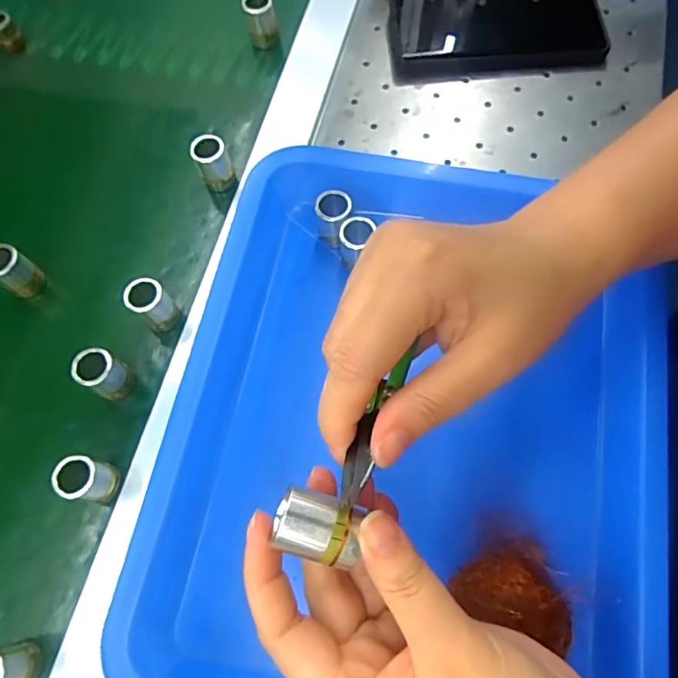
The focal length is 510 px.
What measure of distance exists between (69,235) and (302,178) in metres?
0.17

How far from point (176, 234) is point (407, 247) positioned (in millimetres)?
244

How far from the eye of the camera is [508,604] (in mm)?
223

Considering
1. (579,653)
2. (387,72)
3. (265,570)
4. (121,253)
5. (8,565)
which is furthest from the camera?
(387,72)

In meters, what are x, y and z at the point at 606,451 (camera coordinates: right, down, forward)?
(0.157, 0.066, 0.284)

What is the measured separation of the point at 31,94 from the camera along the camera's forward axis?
431 millimetres

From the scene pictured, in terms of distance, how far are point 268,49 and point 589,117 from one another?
0.26m

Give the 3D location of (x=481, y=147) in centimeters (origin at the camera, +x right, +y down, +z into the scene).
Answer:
(10.3, -13.6, 37.1)

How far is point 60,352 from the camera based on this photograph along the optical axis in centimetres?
35.4

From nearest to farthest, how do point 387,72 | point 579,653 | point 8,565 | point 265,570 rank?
point 265,570
point 579,653
point 8,565
point 387,72

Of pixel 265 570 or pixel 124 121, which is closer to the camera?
pixel 265 570

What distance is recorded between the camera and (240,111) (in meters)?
0.41

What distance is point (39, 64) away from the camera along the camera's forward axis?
1.462 ft

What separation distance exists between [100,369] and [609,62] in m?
0.42

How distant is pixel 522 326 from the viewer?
173mm

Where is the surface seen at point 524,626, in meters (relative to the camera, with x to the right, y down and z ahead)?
(0.086, 0.133, 0.219)

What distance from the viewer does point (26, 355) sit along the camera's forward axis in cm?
35.9

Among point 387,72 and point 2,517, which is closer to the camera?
point 2,517

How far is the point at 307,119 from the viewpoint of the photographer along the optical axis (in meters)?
0.64

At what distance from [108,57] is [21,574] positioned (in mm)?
386

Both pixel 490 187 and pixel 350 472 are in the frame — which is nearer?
pixel 350 472

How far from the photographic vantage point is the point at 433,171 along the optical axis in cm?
32.7

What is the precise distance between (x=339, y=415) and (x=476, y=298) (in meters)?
0.06
